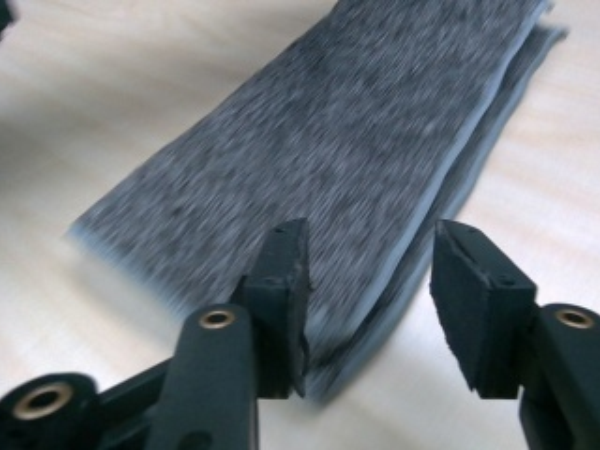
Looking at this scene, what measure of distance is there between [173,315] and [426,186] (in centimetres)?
12.5

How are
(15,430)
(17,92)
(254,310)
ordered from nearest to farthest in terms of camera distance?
(15,430)
(254,310)
(17,92)

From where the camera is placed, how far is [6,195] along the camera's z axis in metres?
0.225

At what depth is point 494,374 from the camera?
7.2cm

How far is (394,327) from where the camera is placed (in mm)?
153

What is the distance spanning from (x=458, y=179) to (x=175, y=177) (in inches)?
5.59

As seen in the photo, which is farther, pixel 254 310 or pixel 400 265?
pixel 400 265

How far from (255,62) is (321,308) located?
18.9 cm

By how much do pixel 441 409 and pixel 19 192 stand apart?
22.8 centimetres

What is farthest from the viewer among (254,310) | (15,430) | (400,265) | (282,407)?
(400,265)

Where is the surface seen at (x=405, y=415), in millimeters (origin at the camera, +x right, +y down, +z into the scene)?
(36, 64, 133)

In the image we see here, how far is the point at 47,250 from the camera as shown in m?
0.198

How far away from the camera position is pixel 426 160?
19.9 cm

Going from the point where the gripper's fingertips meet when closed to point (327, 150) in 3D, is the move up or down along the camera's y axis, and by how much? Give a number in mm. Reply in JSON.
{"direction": "up", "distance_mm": 45}

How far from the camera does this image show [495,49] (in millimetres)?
241

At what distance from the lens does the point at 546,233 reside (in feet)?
0.550

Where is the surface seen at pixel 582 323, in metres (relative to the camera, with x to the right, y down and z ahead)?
(0.046, 0.016, 0.063)

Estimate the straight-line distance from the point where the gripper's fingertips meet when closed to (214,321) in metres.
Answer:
0.053

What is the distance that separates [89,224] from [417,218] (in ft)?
0.495

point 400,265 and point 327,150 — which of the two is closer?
point 400,265

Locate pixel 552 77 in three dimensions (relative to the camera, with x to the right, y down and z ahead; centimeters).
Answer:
(15.2, -8.9, 23.1)

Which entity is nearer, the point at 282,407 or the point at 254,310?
the point at 254,310

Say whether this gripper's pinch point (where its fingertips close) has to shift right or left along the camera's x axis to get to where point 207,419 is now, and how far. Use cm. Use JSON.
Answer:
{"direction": "left", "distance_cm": 3.0}

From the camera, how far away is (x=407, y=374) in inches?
5.56

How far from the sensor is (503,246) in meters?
0.166

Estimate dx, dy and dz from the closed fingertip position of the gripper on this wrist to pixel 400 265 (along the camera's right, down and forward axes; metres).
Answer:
(0.023, 0.010, 0.056)

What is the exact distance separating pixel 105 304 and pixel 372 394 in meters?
0.114
